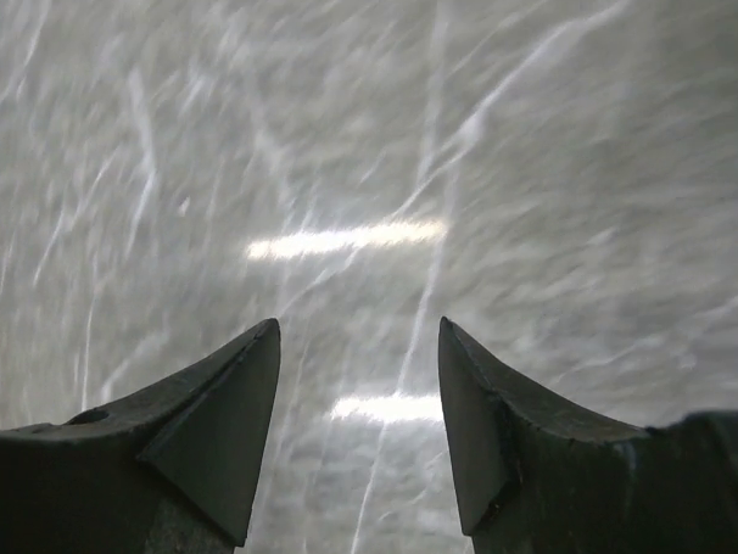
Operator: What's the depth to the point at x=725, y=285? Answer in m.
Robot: Looks like 0.258 m.
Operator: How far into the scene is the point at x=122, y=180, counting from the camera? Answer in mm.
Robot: Approximately 409 mm.
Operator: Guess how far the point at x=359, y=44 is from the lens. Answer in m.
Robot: Its depth is about 0.325 m.
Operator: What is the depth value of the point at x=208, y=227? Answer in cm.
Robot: 37.9 cm or so.
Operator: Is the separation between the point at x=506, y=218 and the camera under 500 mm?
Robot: yep
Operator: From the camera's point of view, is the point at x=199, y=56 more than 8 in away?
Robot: yep
